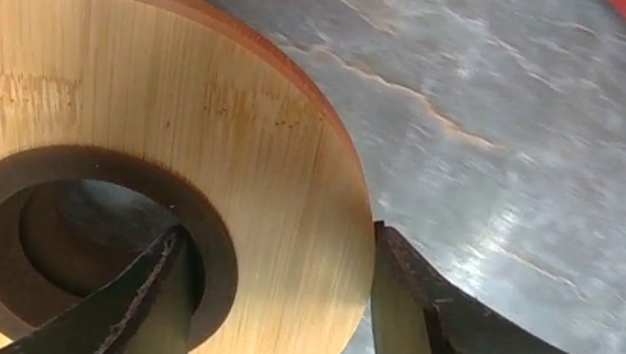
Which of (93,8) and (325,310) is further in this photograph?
(325,310)

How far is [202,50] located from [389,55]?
9.0 cm

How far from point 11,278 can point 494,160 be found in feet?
0.477

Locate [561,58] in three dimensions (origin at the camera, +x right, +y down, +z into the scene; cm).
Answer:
(7.8, -3.7, 20.7)

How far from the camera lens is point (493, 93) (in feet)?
0.672

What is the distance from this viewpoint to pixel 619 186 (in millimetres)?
227

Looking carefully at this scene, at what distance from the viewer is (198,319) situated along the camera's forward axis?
0.136 m

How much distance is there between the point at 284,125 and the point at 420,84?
87 mm

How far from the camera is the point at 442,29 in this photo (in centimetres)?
19.4

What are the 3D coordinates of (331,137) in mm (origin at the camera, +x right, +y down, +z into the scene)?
(3, -7, 124)

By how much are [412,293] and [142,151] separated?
5.5cm

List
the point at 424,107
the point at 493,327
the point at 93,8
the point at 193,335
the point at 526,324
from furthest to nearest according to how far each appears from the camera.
the point at 526,324 > the point at 424,107 > the point at 193,335 > the point at 93,8 > the point at 493,327

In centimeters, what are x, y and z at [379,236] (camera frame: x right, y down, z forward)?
(1.3, 1.2, 13.4)

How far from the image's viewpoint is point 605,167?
0.224 meters

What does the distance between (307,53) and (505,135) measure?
0.070 m

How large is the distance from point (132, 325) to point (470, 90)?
0.470ft

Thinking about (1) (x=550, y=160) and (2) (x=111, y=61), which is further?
(1) (x=550, y=160)

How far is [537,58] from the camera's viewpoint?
0.205 metres

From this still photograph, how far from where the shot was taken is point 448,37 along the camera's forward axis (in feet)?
0.641

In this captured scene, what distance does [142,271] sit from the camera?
0.110 m

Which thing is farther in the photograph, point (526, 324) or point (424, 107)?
point (526, 324)

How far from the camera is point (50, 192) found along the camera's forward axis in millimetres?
150

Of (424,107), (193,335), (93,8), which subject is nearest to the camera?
(93,8)
